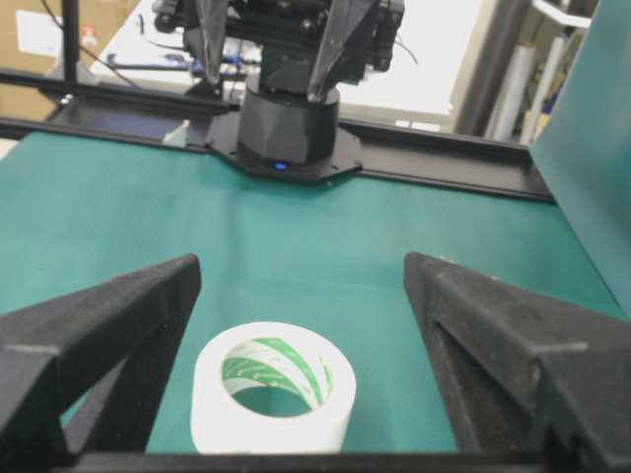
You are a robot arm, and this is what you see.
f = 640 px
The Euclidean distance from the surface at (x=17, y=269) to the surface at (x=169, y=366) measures forty-nine centimetres.
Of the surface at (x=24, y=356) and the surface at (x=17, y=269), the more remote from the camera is the surface at (x=17, y=269).
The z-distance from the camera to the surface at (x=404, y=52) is one hundred eighty-three centimetres.
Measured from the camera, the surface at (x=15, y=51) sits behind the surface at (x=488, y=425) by two hundred fifty-eight centimetres.
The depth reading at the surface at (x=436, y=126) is one hundred forty-three centimetres.
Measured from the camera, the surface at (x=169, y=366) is fourteen centimetres away.
